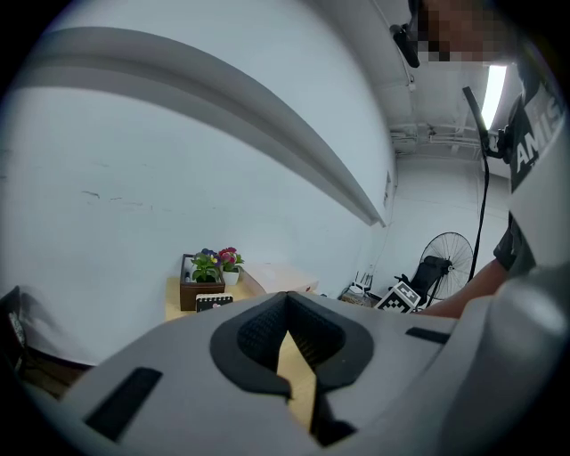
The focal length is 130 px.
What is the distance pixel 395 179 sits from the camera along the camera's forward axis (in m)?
2.170

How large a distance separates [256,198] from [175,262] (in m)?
0.428

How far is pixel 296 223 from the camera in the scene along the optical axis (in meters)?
0.793

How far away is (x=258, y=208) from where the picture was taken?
0.611m

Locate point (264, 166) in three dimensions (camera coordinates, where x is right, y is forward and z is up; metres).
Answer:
(-0.103, 0.578, 0.278)

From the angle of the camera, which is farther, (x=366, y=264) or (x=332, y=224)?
(x=366, y=264)

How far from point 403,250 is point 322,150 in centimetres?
247.1

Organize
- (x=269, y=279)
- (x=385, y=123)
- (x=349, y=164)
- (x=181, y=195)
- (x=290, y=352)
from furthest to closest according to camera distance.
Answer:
(x=385, y=123), (x=349, y=164), (x=269, y=279), (x=181, y=195), (x=290, y=352)

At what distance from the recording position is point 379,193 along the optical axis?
4.679 feet

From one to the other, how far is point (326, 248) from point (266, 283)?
746 mm

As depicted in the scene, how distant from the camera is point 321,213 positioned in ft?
3.125

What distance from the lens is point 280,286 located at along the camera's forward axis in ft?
1.632

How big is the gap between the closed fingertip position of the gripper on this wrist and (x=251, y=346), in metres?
0.057

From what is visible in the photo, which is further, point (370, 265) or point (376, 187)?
point (370, 265)

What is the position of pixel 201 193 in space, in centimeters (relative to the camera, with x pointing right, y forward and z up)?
(-31.1, 43.7, 12.5)

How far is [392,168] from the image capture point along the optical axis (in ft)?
6.153

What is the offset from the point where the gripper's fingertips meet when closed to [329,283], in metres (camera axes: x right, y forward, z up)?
(0.439, 1.210, -0.537)

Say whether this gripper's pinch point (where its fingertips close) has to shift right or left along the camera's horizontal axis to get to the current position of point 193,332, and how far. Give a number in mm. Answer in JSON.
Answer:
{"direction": "left", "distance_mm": 56}

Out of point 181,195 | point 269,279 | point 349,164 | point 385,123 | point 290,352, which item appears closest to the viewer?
point 290,352

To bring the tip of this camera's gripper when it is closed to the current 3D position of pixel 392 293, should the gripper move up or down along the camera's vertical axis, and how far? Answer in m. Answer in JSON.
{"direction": "down", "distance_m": 0.086}

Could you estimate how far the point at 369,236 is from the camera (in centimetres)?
196.3

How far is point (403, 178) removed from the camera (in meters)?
2.091

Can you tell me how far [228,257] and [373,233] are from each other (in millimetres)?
2403

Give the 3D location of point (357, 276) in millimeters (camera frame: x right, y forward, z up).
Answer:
(1147, 1957, -791)

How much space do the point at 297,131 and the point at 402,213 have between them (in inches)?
103.02

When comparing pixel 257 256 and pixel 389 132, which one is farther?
pixel 389 132

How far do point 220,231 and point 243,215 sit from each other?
0.118 metres
